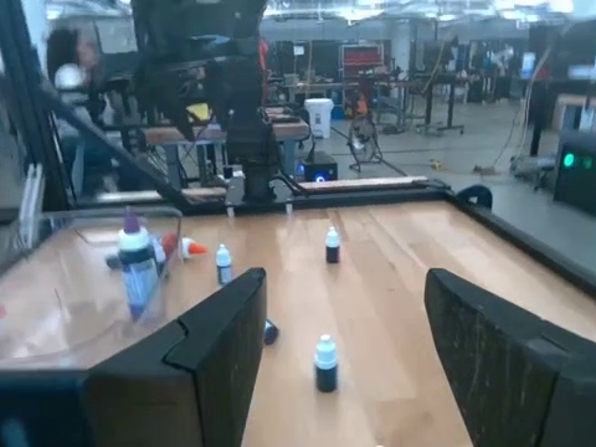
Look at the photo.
Which of point [576, 174] and point [211, 78] is at the front, depth-wise? Answer in a sentence. -> For point [576, 174] versus point [211, 78], closer to the camera is point [211, 78].
How far off is point [528, 380] from whoever took this picture? Answer in a sentence. -> The depth of point [528, 380] is 6.4 cm.
What's the range from the camera to point [450, 311]? Answer in a sentence. -> The distance from the camera to point [450, 311] is 9.2 cm.
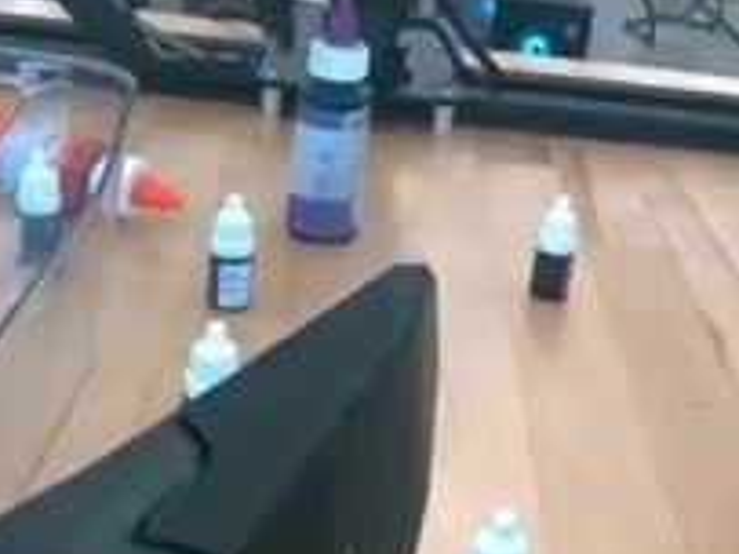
Which of point [580, 501] and point [387, 355] is at the front, depth-wise? Answer in a sentence. -> For point [580, 501] versus point [387, 355], closer to the camera is point [387, 355].
How far off is point [387, 362] from whoever took this picture? Answer in a sentence. -> The depth of point [387, 362] is 8.8 cm.
What's the range from the camera to point [722, 9]? Answer in a sentence. -> The distance from the camera to point [722, 9] is 406.0 cm.
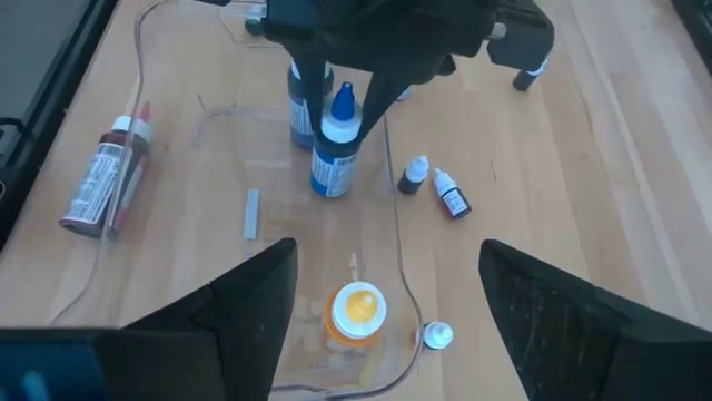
Which of point [423, 198] and point [352, 104] is at the front, depth-wise? Answer in a sentence. -> For point [423, 198] versus point [352, 104], closer to the camera is point [352, 104].
How far off is point [431, 91] from whoever took this picture? Answer in a sentence. -> The depth of point [431, 91] is 38.5 cm.
What's the range from the camera to point [124, 253]? Answer in a sentence. -> The distance from the camera to point [124, 253] is 27.6 cm.
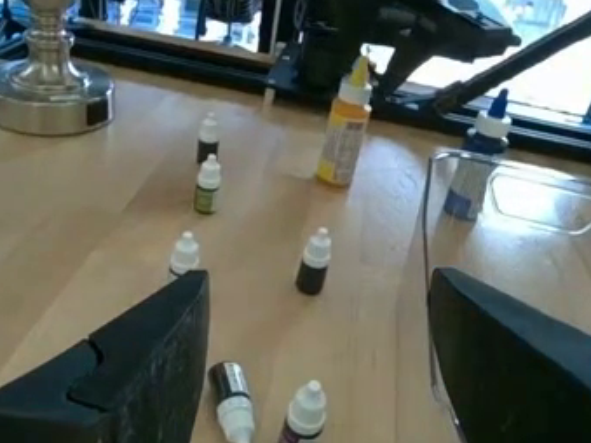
Which of point [466, 253] and point [537, 407] is at the front, depth-wise? Answer in a sentence. -> For point [466, 253] versus point [537, 407], closer to the camera is point [537, 407].
How far off is point [257, 187] from whoever took this picture? Answer in a sentence. -> The depth of point [257, 187] is 50.7 cm.
What's the range from the camera to point [565, 367]? Answer in a sentence. -> The distance from the camera to point [565, 367] is 6.8 cm.
